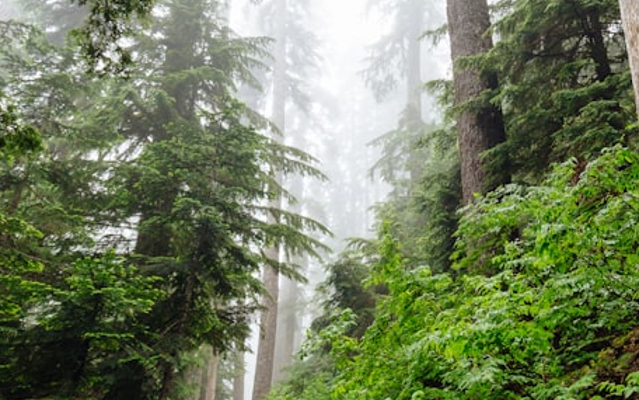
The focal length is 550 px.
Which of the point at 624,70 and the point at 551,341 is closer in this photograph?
the point at 551,341

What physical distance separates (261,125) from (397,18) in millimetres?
19985

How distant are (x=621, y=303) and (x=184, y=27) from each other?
13236mm

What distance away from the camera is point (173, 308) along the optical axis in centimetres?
806

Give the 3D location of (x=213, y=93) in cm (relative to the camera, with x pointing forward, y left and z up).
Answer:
(1425, 245, 270)

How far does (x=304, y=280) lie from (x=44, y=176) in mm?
6221

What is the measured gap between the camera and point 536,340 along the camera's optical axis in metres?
3.13

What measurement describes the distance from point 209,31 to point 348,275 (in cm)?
714

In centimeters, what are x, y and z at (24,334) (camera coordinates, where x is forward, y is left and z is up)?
(651, 300, -140)

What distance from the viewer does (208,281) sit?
8199 mm

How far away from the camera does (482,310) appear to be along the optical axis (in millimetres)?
3354

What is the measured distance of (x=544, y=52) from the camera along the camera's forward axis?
750cm

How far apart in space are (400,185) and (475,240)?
42.3 ft

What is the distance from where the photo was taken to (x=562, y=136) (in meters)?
6.50

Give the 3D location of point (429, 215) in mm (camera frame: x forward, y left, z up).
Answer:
(10294, -2202, -281)

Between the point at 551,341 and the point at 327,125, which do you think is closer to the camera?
the point at 551,341

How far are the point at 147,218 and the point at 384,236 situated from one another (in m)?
5.81

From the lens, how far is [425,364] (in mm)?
3794

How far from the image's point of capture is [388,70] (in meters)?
31.2

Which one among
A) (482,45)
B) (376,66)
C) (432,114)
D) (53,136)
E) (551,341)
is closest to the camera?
(551,341)

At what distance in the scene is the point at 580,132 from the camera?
6.28 meters

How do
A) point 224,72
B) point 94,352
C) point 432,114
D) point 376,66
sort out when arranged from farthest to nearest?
point 432,114
point 376,66
point 224,72
point 94,352

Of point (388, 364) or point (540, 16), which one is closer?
point (388, 364)
